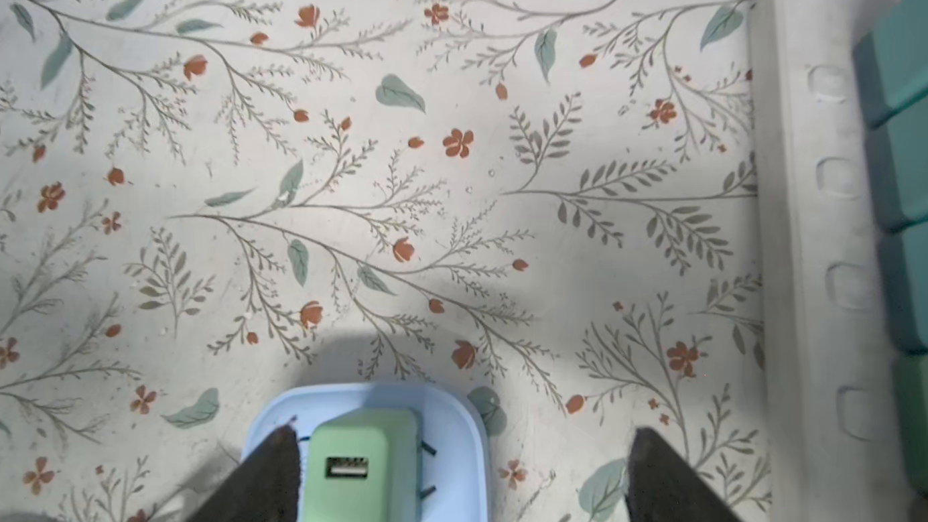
If I poke the left side of the green plug located at (358, 499), as seen in the image, does it move closer to the white power strip located at (819, 220)? Format: JSON -> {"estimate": "yes"}
Suppose the picture were reflected as in a mirror. Where would the white power strip located at (819, 220) sit relative to the gripper, left or right? Format: JSON -> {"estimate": "left"}
